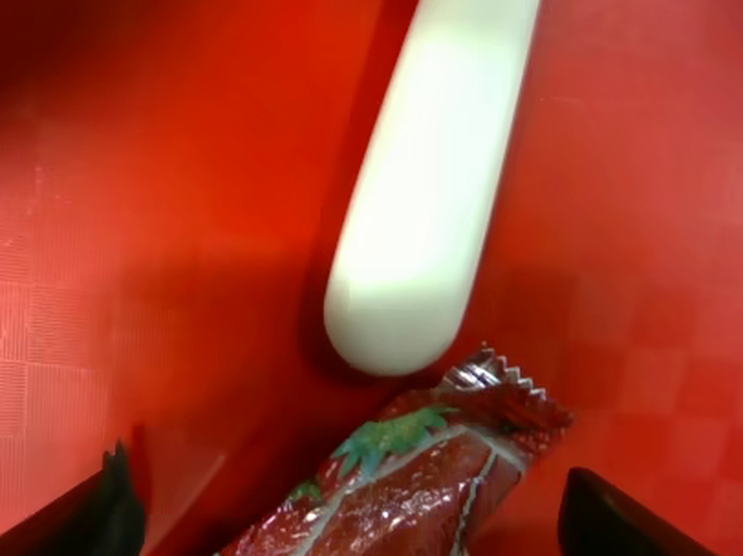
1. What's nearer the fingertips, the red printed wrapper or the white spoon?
the red printed wrapper
